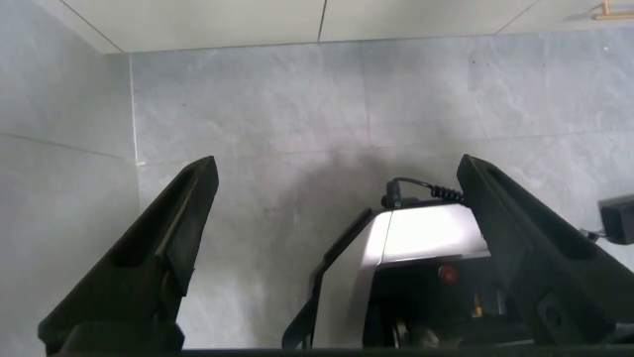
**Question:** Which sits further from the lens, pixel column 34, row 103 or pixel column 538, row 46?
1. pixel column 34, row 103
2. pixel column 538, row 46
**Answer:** 2.

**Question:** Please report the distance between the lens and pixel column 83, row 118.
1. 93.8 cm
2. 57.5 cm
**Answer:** 2.

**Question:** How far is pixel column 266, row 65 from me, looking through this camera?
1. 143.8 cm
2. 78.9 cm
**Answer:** 2.

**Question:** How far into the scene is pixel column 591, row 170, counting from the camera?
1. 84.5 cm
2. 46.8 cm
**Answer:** 1.

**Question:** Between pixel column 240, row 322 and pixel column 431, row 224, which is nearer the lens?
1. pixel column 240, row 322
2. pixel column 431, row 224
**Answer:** 2.

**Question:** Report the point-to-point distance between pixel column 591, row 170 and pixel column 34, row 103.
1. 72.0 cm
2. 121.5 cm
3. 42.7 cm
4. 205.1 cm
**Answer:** 2.

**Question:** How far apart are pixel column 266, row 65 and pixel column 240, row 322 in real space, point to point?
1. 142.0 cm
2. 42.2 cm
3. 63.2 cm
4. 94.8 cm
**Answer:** 3.

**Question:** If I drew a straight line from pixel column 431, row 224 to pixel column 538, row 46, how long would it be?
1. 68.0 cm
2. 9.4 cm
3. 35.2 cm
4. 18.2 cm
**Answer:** 1.

